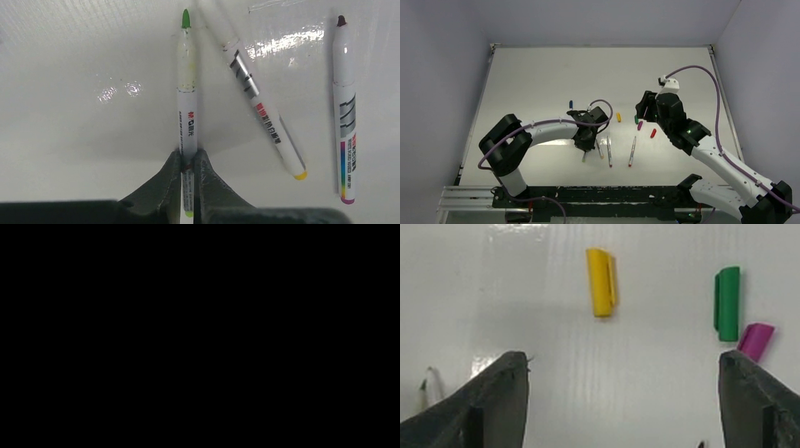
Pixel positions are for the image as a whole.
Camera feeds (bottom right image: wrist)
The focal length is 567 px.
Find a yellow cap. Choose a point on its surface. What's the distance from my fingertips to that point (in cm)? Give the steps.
Where the fingertips would meet: at (622, 363), depth ≈ 15.0 cm
Yellow cap: at (600, 282), depth ≈ 33.9 cm
Ahead = object depth - fingertip depth = 33.9 - 15.0 = 18.9 cm
Right of the fingertips ≈ -1.4 cm
Down from the fingertips ≈ -2.9 cm
Straight-line distance = √(ahead² + right² + down²) = √(18.9² + (-1.4)² + (-2.9)²) = 19.2 cm
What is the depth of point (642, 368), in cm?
33.2
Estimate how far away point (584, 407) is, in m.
0.339
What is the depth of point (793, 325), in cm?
31.0
